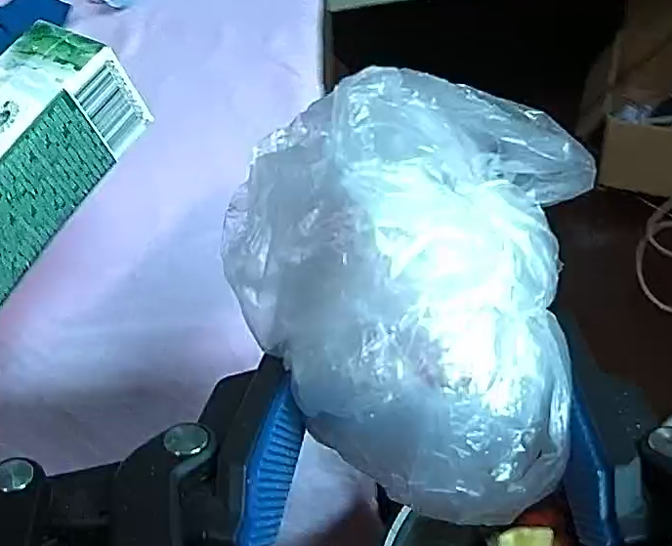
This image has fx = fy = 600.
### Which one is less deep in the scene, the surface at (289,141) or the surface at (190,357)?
the surface at (289,141)

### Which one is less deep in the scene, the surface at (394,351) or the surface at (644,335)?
the surface at (394,351)

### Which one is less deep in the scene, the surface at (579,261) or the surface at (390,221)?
the surface at (390,221)

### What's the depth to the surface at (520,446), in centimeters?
8.3 centimeters

